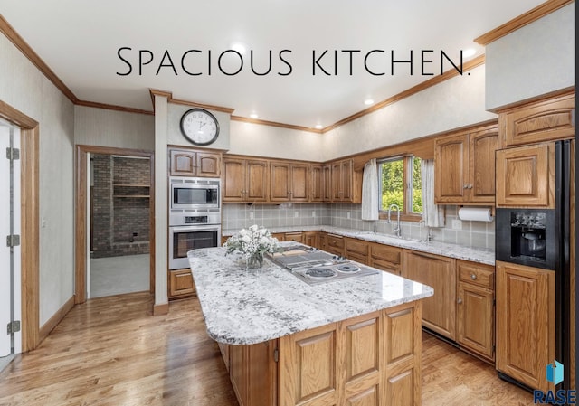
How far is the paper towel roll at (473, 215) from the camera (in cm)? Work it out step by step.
Edges: (458, 213), (492, 215)
Physical span ≈ 34.2 cm
Span in pixels = √((492 - 458)² + (215 - 213)²) = 34 px
Focal length ≈ 260 px
Depth = focal length × physical span / span in pixels = 260 × 34.2 / 34 = 261.5 cm
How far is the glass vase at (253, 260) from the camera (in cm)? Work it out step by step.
Edges: (245, 261), (263, 261)
Physical span ≈ 14.0 cm
Span in pixels = 263 - 245 = 18 px
Depth = focal length × physical span / span in pixels = 260 × 14.0 / 18 = 202.2 cm
